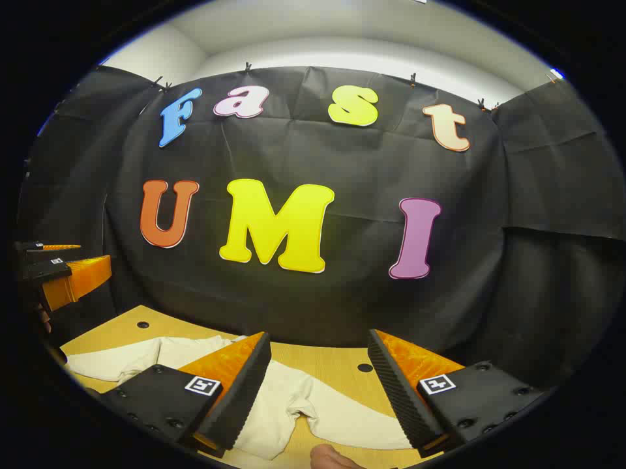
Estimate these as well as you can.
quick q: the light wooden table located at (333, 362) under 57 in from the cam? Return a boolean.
true
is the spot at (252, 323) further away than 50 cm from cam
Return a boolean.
true
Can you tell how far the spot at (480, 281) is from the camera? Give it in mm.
638
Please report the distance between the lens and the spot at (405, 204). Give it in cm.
68.8
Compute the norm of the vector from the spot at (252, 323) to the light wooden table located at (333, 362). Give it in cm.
34.2
